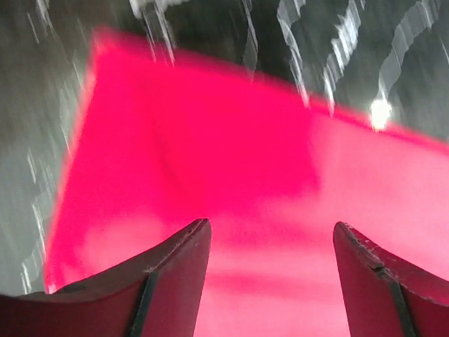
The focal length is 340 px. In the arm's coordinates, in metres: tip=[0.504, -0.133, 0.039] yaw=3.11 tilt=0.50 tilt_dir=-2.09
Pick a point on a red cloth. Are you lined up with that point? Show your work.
Red cloth: at (183, 142)
Going straight down, the gripper lands at: (263, 208)
Offset right in the image: about -0.034 m
Offset up in the image: about 0.036 m
Image right, in the arm's axes = (cos(yaw), sin(yaw)) = (cos(3.11), sin(3.11)) = (-1.000, 0.032)
Image up, in the arm's axes = (-sin(yaw), cos(yaw)) = (-0.032, -1.000)
Move = offset right * image right + offset up * image up = -0.034 * (-1.000, 0.032) + 0.036 * (-0.032, -1.000) = (0.033, -0.037) m
New position = tip + move = (0.504, -0.133) + (0.033, -0.037) = (0.537, -0.170) m
Distance to move = sqrt(0.033^2 + (-0.037)^2) = 0.050 m
Lined up (within 0.02 m)? 0.050 >= 0.02, so no
